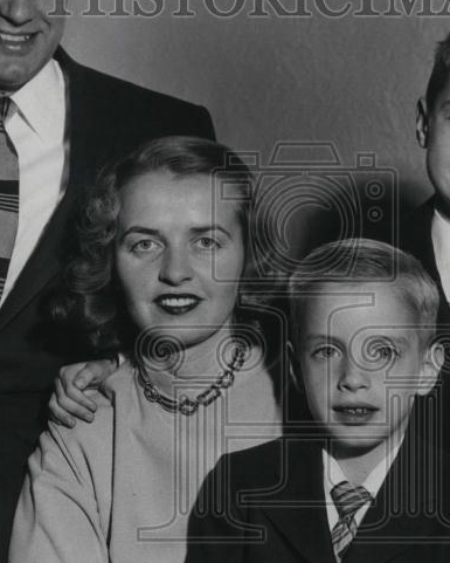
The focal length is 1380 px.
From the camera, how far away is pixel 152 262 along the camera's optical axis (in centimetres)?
173

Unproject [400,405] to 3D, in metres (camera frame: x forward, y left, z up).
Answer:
(1.66, -0.21, -0.15)

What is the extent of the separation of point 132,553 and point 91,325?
12.4 inches

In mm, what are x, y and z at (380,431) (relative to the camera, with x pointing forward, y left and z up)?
(1660, -188, -181)

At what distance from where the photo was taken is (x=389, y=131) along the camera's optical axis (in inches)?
82.5

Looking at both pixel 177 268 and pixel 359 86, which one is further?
pixel 359 86

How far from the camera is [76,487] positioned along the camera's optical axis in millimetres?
1726

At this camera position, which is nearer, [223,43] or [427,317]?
[427,317]

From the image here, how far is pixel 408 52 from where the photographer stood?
2098mm

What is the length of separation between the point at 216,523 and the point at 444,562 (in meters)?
0.28

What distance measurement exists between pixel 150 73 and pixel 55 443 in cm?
64

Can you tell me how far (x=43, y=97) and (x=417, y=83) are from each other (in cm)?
56

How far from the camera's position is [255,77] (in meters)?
2.14

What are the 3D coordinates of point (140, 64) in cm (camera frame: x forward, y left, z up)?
(212, 13, 33)

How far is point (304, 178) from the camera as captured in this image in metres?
1.97

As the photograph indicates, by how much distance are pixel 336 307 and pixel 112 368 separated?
338 mm

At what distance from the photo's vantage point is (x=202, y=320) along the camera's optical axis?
1742mm

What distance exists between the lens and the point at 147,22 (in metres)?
2.06

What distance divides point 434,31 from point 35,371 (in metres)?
0.77

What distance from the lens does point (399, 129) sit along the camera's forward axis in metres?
2.10

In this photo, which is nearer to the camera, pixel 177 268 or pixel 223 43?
pixel 177 268
